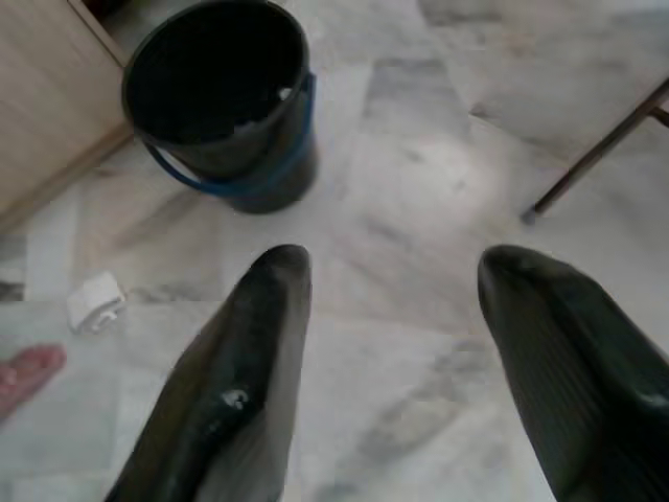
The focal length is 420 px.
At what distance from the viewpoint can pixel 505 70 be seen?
2.851 feet

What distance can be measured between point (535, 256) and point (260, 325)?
5.4 centimetres

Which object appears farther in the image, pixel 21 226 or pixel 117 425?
pixel 21 226

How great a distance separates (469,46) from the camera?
0.896 metres

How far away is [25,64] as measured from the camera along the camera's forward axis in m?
0.666

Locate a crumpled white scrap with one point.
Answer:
(97, 301)

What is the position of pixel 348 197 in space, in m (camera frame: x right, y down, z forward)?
(0.035, -0.094, 0.824)

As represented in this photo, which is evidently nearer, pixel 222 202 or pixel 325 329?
pixel 325 329

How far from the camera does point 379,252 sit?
0.772 meters

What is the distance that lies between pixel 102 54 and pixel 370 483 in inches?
32.76

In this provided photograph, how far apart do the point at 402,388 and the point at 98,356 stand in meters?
0.557

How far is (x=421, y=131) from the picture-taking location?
2.783 feet

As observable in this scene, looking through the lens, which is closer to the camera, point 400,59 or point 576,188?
point 576,188

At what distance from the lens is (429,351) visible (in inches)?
27.31

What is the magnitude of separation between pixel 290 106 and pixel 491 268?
0.529m

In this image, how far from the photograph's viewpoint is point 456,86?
870 millimetres

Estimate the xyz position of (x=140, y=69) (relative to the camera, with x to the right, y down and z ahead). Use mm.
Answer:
(-290, -269, 647)

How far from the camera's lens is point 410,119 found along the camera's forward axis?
2.819 feet
